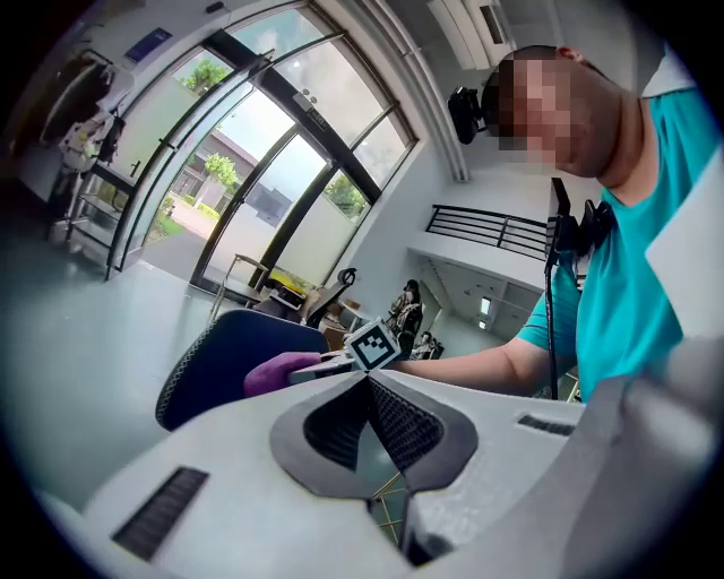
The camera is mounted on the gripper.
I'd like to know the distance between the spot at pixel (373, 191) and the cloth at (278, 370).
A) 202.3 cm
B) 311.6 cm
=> B)
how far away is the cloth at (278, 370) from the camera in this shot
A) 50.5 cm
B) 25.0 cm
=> B)
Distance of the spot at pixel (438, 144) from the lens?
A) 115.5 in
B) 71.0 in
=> A)
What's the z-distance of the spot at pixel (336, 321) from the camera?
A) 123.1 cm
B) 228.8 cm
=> B)
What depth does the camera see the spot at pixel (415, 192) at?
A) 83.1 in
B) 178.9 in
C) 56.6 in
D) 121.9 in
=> D)
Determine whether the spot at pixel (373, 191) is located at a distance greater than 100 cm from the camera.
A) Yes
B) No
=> A)
